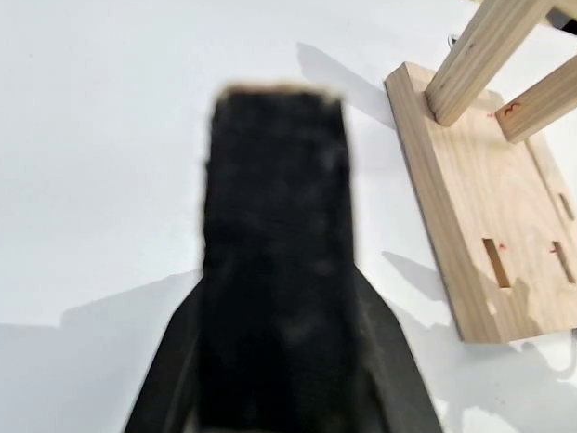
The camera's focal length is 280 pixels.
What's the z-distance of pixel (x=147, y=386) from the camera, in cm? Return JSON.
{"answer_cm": 5.9}
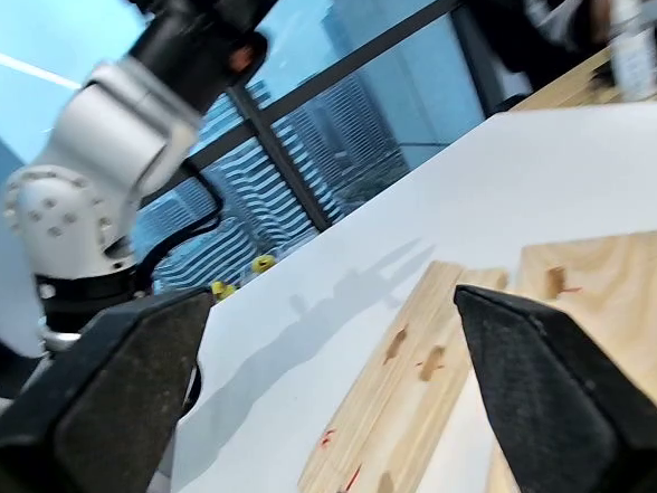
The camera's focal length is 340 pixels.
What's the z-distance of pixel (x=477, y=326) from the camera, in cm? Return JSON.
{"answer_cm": 8.5}
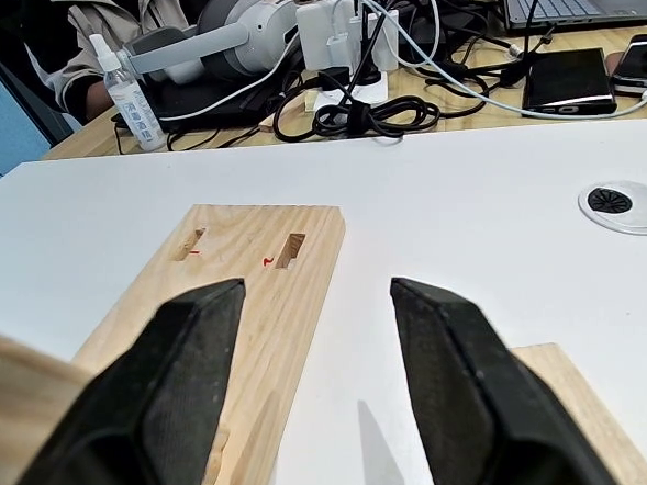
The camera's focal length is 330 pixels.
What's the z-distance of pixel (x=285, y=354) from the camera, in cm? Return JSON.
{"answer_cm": 18.3}
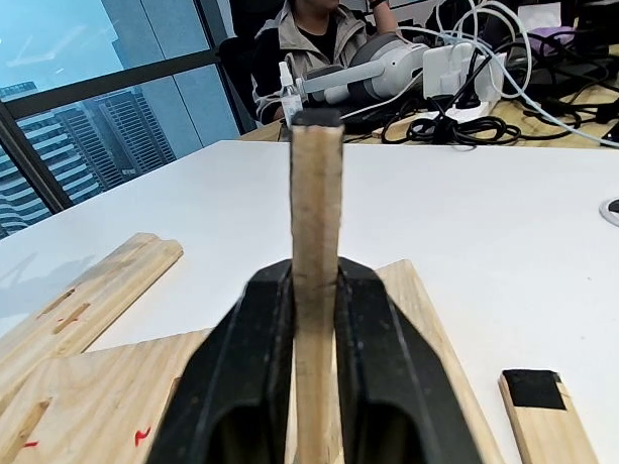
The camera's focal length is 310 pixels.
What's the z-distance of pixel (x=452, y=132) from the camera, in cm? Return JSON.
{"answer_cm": 42.9}
